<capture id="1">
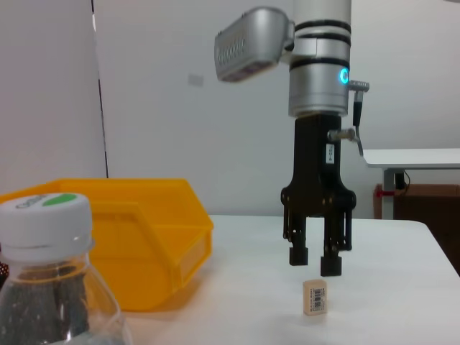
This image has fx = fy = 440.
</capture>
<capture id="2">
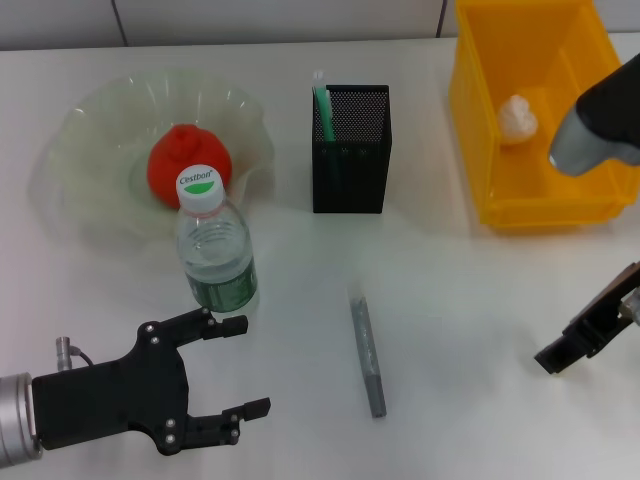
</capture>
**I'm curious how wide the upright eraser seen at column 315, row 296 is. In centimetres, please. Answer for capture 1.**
2.2 centimeters

